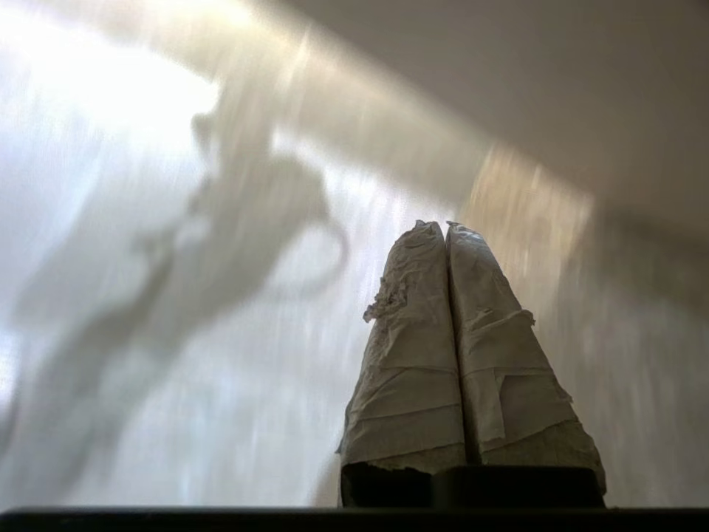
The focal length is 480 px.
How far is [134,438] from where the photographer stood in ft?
2.013

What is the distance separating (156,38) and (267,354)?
37.4cm

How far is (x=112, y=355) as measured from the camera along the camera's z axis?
57.0cm

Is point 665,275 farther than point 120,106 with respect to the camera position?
No

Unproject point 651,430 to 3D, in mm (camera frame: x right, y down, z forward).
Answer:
(201, 111, 301)

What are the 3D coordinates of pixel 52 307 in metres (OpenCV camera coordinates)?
(-0.316, 0.044, 0.533)

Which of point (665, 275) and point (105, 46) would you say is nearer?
point (665, 275)

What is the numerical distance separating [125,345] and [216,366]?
4.13 inches

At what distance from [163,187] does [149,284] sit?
11.1 cm

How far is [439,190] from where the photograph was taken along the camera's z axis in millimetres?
612

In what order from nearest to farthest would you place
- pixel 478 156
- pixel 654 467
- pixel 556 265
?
pixel 654 467, pixel 556 265, pixel 478 156

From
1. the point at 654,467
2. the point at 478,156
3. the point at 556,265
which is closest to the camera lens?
the point at 654,467

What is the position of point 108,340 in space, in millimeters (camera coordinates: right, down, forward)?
(-273, 83, 563)

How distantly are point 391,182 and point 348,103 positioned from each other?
4.19 inches

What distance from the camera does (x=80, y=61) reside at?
1.533 feet

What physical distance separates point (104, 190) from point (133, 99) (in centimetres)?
9.6

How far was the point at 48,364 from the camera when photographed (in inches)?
21.72

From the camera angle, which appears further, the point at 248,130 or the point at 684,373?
the point at 248,130

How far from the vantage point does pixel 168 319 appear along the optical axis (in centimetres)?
57.5

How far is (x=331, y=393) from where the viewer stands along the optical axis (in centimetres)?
67.4

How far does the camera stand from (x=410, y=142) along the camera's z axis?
0.580 m

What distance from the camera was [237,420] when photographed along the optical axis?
2.128ft
